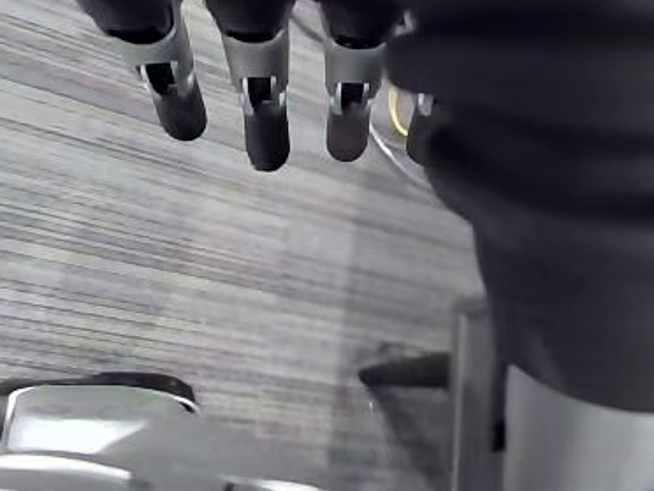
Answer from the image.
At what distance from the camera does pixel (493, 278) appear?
76 millimetres.

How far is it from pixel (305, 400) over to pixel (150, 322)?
187 millimetres.

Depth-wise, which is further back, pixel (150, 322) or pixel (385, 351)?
Pixel (385, 351).

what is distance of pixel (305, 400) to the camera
591 millimetres.

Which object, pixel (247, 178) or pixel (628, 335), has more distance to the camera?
Pixel (247, 178).

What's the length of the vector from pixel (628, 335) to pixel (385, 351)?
583 millimetres.

